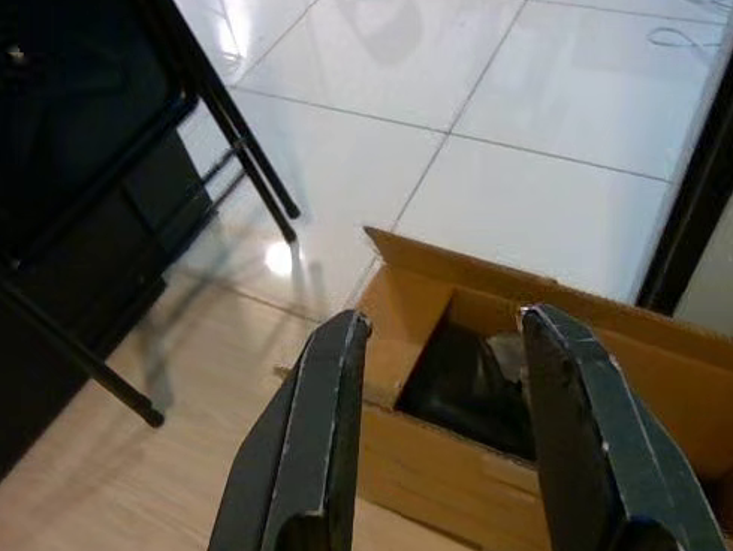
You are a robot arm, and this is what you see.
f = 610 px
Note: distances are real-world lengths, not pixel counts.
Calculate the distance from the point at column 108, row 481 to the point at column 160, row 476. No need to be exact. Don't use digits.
three inches
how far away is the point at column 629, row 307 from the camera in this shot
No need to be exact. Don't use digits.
twenty inches
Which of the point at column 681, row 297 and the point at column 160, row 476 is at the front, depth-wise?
the point at column 681, row 297
